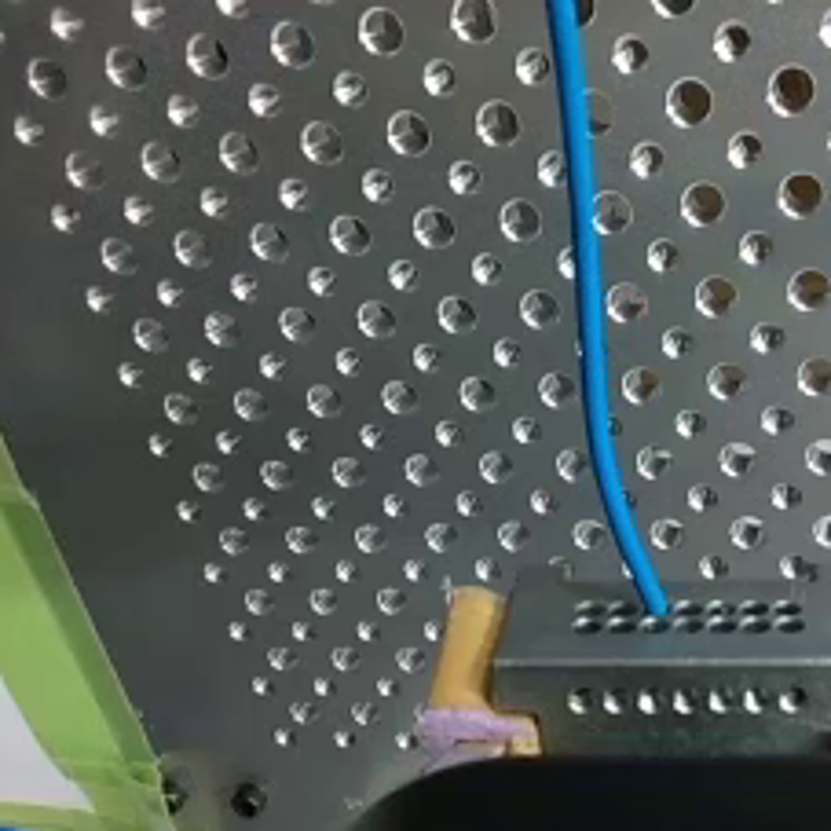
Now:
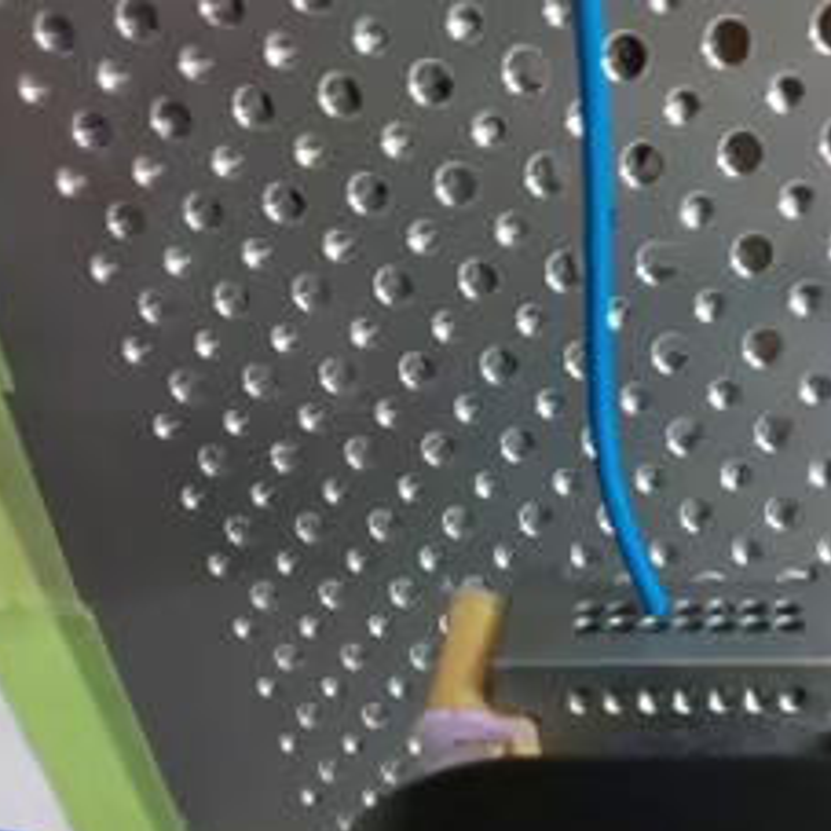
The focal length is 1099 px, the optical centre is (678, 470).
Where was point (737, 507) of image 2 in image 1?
[738, 491]
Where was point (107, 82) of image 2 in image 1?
out of view
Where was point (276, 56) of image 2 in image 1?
out of view
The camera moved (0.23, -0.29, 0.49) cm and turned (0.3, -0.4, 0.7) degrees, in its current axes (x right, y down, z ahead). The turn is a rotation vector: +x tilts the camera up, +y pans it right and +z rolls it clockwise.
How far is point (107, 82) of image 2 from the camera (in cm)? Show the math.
Match in image 1: out of view, so can't triangulate
Depth by eye: about 23.2 cm
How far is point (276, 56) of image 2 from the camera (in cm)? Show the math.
Match in image 1: out of view, so can't triangulate
Depth by eye: about 22.2 cm
